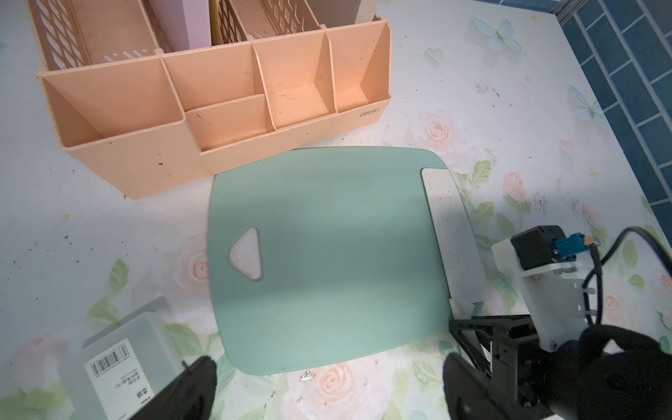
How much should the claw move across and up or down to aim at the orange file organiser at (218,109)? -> left 11.2 cm / up 7.2 cm
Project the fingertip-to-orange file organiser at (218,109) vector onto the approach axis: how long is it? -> roughly 19.1 cm
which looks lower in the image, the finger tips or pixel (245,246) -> the finger tips
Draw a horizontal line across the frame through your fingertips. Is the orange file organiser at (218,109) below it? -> no
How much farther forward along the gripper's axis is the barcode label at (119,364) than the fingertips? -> roughly 6.2 cm
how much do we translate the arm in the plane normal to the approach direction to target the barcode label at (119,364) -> left 17.8 cm / down 10.4 cm
